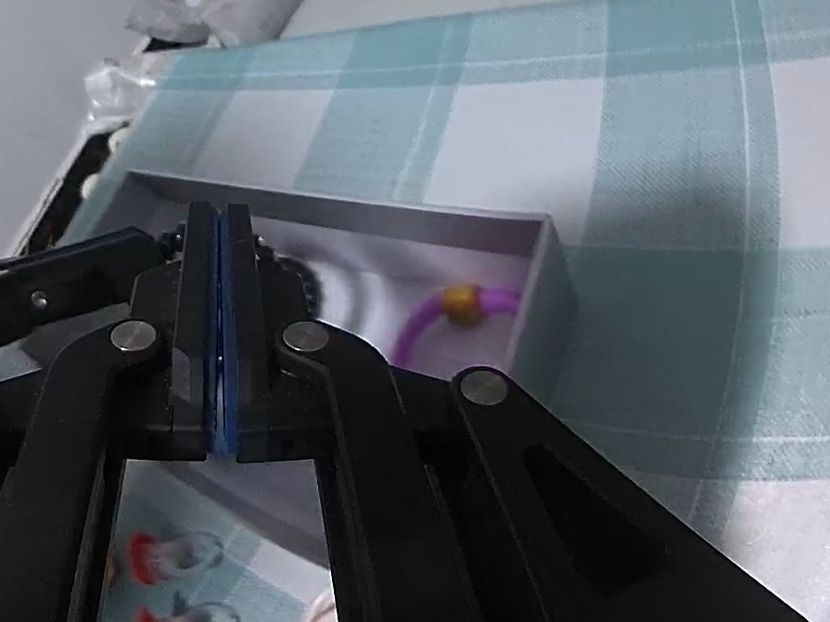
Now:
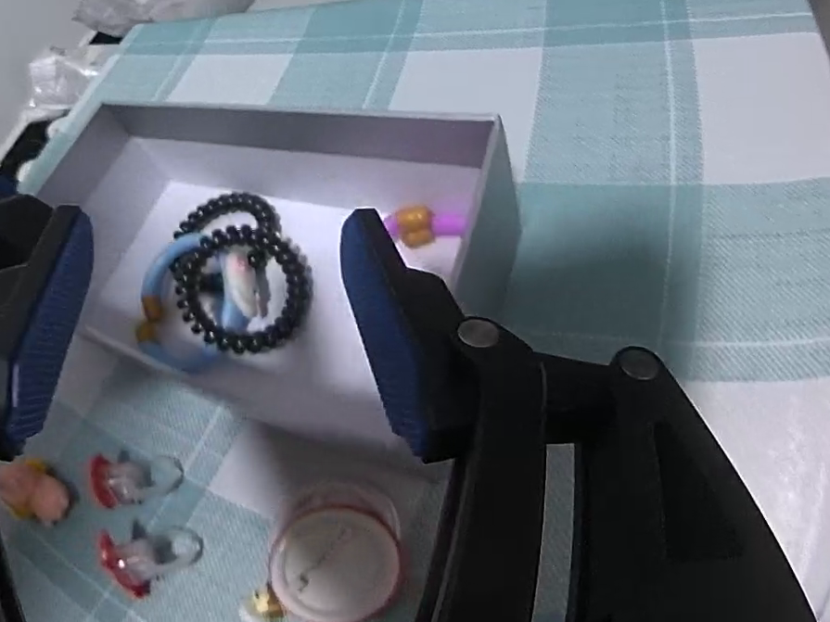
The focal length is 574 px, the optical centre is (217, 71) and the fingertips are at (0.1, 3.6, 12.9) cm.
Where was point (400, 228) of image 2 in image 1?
[443, 310]
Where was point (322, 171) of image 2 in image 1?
[366, 247]
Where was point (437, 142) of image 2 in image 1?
[481, 234]
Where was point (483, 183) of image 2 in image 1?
[534, 275]
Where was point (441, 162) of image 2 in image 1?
[490, 251]
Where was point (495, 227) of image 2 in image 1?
[547, 315]
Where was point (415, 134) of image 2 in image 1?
[456, 226]
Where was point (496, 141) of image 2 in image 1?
[547, 234]
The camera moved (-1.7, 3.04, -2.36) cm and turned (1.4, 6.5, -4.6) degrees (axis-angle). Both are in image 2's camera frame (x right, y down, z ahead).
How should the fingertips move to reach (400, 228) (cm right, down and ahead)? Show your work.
In image 1: (443, 310)
Lens distortion: too large to triangulate
Depth ≈ 19.4 cm
Right of the camera ≈ 6.6 cm
Down from the camera ≈ 5.7 cm
Offset = (right, down, depth) - fingertips = (6.6, 5.7, 19.4) - (0.1, 3.6, 12.9) = (6.5, 2.1, 6.5) cm
Is that point where the fingertips would close? no
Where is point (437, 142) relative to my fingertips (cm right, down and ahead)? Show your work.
In image 1: (481, 234)
Lens distortion: too large to triangulate
Depth ≈ 16.8 cm
Right of the camera ≈ 6.8 cm
Down from the camera ≈ 2.2 cm
Offset = (right, down, depth) - fingertips = (6.8, 2.2, 16.8) - (0.1, 3.6, 12.9) = (6.7, -1.4, 3.9) cm
Is that point where the fingertips would close? no
